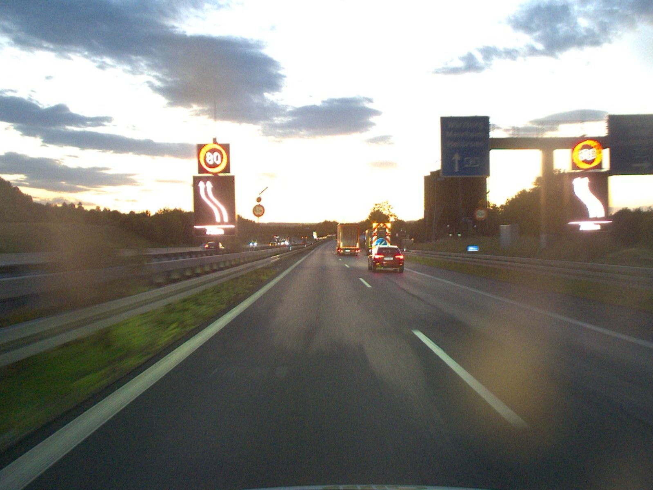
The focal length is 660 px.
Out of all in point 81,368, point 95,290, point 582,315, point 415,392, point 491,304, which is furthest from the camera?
point 491,304

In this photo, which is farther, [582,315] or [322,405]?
[582,315]

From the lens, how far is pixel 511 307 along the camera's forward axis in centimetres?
1658

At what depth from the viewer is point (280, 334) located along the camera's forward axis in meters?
11.6

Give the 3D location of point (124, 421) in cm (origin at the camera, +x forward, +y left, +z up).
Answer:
(570, 173, -144)

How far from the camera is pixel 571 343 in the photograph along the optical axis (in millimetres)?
10425

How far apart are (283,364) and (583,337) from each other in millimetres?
5749

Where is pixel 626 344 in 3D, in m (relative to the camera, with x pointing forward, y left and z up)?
(10.52, -4.83, -1.51)

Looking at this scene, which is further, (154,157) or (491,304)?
(154,157)

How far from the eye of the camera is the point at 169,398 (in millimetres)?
6614

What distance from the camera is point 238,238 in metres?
27.8

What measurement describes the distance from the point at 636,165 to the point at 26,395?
3980cm

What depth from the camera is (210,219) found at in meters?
27.8

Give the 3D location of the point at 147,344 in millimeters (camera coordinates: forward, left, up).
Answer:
(9864, 2664, -1409)

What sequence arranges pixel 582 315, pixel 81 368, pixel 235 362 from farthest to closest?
1. pixel 582 315
2. pixel 235 362
3. pixel 81 368

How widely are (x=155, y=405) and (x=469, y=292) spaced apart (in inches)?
654

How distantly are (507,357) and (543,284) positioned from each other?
16.4 meters

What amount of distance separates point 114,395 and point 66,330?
45.4 inches

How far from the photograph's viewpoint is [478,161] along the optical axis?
129 feet

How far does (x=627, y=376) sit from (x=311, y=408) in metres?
4.02

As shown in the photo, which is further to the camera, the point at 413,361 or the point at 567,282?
the point at 567,282

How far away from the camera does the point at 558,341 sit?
10.7 m

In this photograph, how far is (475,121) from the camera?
3933cm
